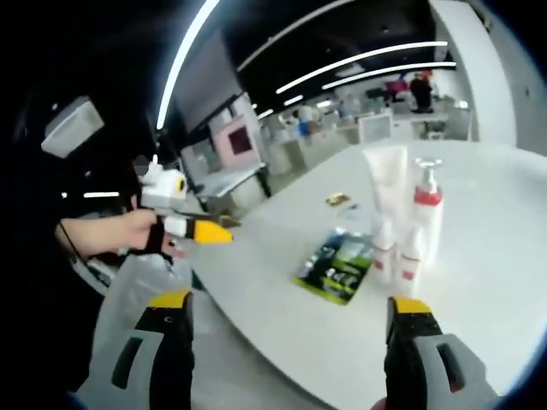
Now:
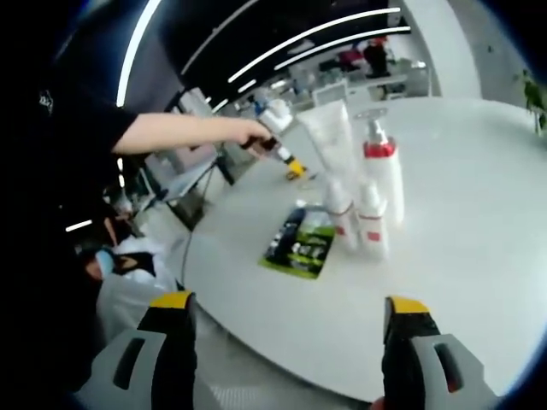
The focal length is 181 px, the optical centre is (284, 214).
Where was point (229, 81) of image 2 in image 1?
[277, 92]
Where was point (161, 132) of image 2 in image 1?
moved
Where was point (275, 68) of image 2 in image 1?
[323, 88]
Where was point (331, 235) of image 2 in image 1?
[366, 266]
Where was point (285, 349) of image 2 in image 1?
[302, 366]
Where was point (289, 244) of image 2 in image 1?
[324, 268]
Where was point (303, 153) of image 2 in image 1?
[347, 181]
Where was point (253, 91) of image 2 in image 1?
[298, 107]
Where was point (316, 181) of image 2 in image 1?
[357, 211]
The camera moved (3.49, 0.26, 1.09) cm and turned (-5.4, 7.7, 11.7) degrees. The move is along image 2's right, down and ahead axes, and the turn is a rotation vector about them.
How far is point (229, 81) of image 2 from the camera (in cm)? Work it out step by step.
Same point in image 1: (277, 92)
Lens distortion: too large to triangulate
Depth by eye ≈ 320.0 cm
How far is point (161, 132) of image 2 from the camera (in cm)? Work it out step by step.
Same point in image 1: it moved, so can't triangulate
Depth by eye ≈ 28.5 cm
